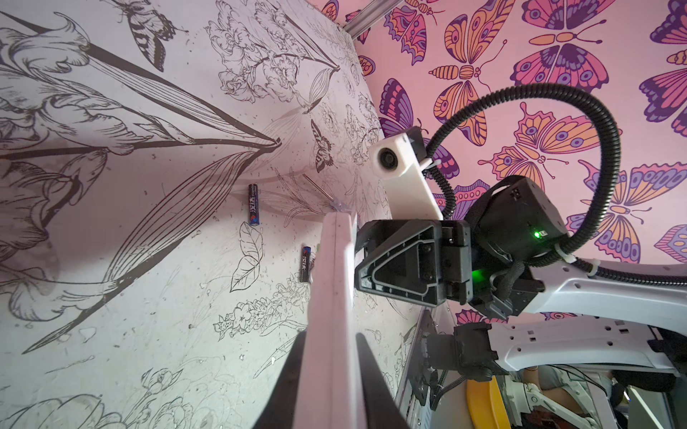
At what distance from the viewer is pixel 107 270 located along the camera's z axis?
0.524ft

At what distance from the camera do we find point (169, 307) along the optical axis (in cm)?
18.2

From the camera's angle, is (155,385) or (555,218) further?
(555,218)

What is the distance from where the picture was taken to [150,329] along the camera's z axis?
0.170 m

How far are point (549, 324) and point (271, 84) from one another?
0.562 m

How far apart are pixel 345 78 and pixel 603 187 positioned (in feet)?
1.694

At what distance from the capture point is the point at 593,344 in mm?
342

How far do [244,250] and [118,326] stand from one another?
107mm

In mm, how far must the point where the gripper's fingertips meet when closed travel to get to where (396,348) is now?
423

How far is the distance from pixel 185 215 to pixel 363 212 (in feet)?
1.084

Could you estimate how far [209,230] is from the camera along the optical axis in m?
0.222

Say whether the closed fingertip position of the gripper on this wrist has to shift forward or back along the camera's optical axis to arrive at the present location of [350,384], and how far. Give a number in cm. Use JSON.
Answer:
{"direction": "back", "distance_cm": 3.5}

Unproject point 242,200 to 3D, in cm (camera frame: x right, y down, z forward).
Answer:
(-9.3, -1.0, 25.8)

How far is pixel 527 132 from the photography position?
1.944 feet

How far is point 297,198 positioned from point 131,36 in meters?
0.217

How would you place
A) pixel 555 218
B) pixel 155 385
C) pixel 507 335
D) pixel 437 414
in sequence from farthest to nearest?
pixel 437 414 → pixel 507 335 → pixel 555 218 → pixel 155 385

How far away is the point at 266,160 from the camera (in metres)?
0.301

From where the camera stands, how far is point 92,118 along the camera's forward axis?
17.3 cm

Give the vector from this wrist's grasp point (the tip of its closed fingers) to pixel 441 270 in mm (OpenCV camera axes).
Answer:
(94, -3, 108)

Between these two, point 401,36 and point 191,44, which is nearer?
point 191,44

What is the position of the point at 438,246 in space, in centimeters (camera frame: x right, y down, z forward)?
(9.0, 2.8, 20.1)

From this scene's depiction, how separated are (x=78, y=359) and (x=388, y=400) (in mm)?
183

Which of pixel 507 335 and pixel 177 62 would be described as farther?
pixel 507 335

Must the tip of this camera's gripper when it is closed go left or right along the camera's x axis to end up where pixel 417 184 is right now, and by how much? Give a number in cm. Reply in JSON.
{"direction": "right", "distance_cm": 8.0}

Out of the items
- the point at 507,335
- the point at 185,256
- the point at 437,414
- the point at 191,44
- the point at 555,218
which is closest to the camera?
the point at 185,256

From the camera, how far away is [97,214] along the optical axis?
0.163 m

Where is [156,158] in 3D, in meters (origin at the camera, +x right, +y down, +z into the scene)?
(-0.144, -0.040, 0.201)
